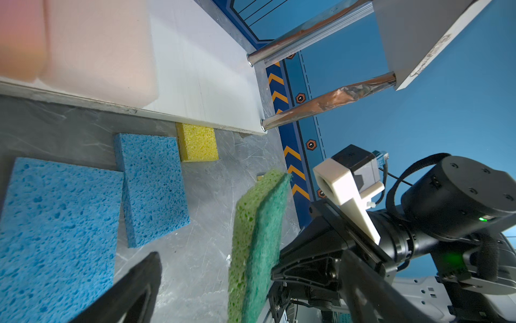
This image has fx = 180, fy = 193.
Please say if the blue sponge located at (147, 155) is on the left or right of the tool.
left
the move, not forward, that aims the claw at the green sponge located at (262, 205)? Give it in mm. Just the number. Use signs: + is left and up.
(-8, +14)
how far do the fingers have to go forward to get to the blue sponge located at (147, 155)
Give it in mm. Just the number.
144
How much reach is still needed along the approach axis to get level with the green sponge located at (262, 205)? Give it in mm. Just the number.
26
